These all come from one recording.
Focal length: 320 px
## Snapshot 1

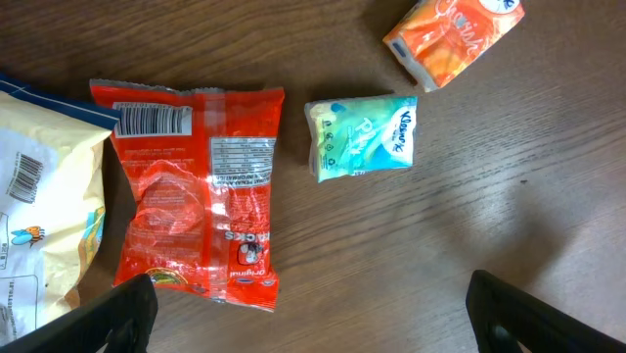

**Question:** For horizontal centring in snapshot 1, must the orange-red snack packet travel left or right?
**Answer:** Right.

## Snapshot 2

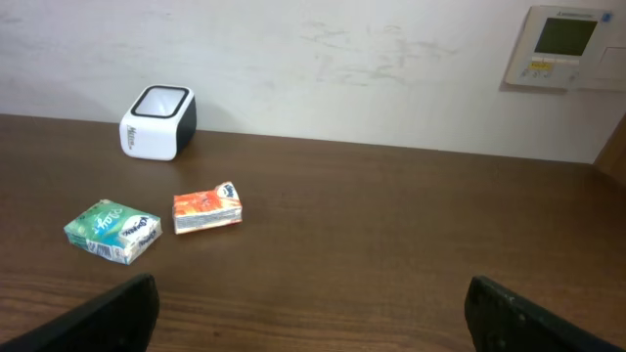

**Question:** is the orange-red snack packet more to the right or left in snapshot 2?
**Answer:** Left.

